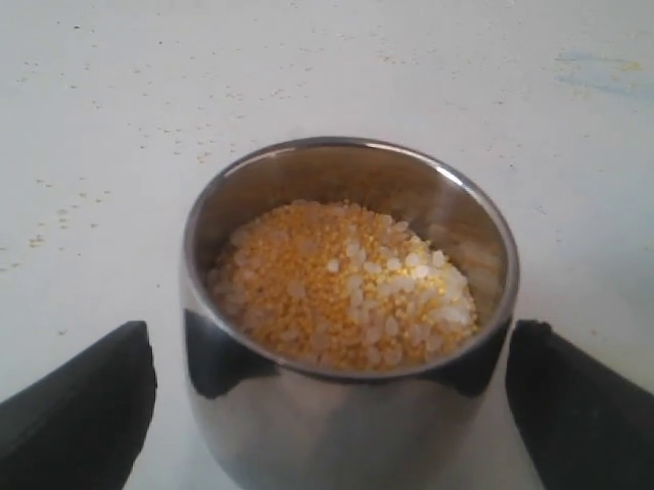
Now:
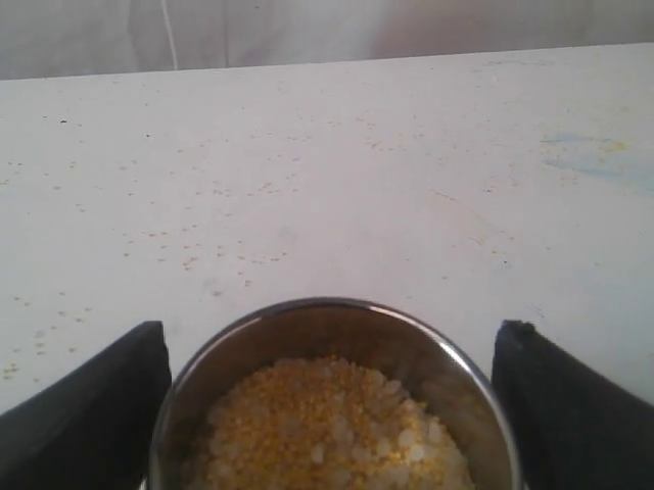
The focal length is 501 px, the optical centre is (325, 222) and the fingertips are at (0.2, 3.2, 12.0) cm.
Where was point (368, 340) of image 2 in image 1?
[379, 189]
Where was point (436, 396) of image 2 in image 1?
[441, 237]
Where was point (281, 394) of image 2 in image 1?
[298, 224]
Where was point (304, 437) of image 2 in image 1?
[320, 254]
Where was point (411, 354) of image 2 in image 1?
[419, 202]
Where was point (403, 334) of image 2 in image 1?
[408, 174]
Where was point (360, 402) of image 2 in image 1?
[371, 234]
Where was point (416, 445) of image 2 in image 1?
[421, 266]
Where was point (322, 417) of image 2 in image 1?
[336, 240]
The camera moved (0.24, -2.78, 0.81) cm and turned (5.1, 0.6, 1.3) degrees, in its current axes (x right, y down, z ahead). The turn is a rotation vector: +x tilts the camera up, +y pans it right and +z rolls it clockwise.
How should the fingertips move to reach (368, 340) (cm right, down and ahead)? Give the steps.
Match in image 1: (379, 189)
Lens distortion: small
Without the rotation = (379, 189) rotated by (-5.1, -0.6, -1.3) degrees = (373, 232)
Disparity in y = 232 - 340 = -108 px
Pixels from centre = 232 - 222 = 10 px
Depth = (focal length × move down - pixels from centre × move ahead) / disparity = (501 × (-2.78) - 10 × 0.81) / (-108) = (-1392.78 - 8.1) / (-108) = -1400.88 / (-108) = 13.0 cm
Right of the camera = (x - centre x) × depth / focal length = (368 - 325) × 13.0 / 501 = 1.1 cm
Down from the camera = (y - centre y) × depth / focal length = (340 - 222) × 13.0 / 501 = 3.1 cm
From the fingertips = (right, down, depth) - fingertips = (1.1, 3.1, 13.0) - (0.2, 3.2, 12.0) = (0.9, -0.1, 1.0) cm
If I closed now, would that point be between the fingertips? maybe
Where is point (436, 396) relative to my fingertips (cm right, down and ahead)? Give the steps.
Match in image 1: (441, 237)
Lens distortion: small
Without the rotation = (441, 237) rotated by (-5.1, -0.6, -1.3) degrees = (437, 279)
Disparity in y = 279 - 396 = -117 px
Pixels from centre = 279 - 222 = 57 px
Depth = (focal length × move down - pixels from centre × move ahead) / disparity = (501 × (-2.78) - 57 × 0.81) / (-117) = (-1392.78 - 46.17) / (-117) = -1438.95 / (-117) = 12.3 cm
Right of the camera = (x - centre x) × depth / focal length = (436 - 325) × 12.3 / 501 = 2.7 cm
Down from the camera = (y - centre y) × depth / focal length = (396 - 222) × 12.3 / 501 = 4.3 cm
From the fingertips = (right, down, depth) - fingertips = (2.7, 4.3, 12.3) - (0.2, 3.2, 12.0) = (2.5, 1.1, 0.3) cm
If I closed now, would that point be between the fingertips? maybe
